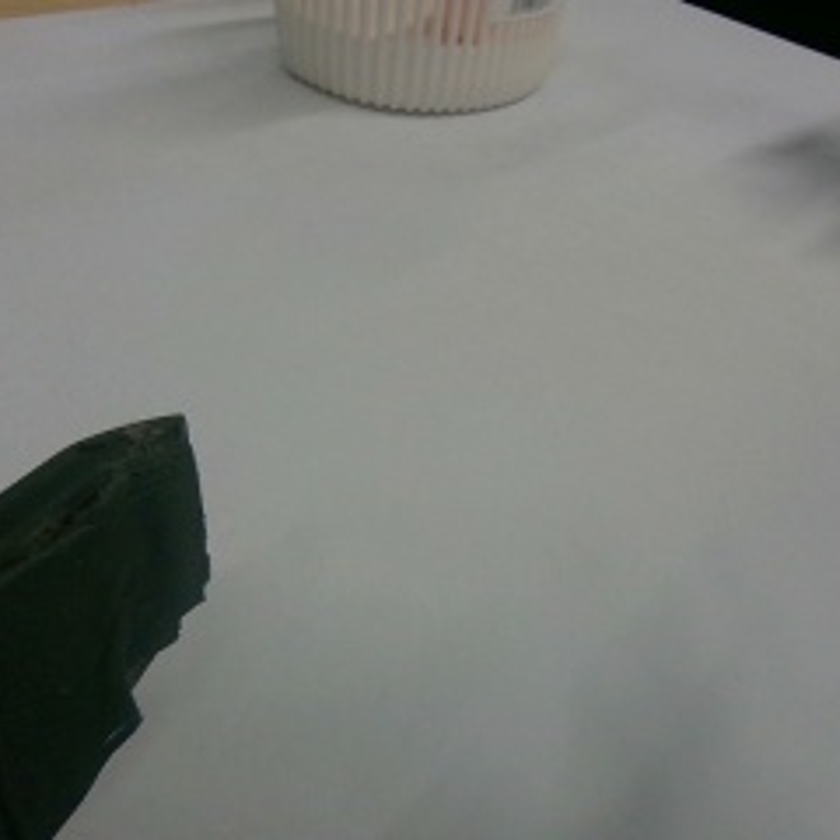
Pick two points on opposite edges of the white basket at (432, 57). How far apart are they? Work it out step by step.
Physical size: about 13.4 cm
Edge pixels: (285, 56), (554, 56)
Apparent size = 554 - 285 = 269 px
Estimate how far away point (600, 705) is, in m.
0.156
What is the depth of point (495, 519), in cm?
18.8
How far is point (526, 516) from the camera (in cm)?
19.1
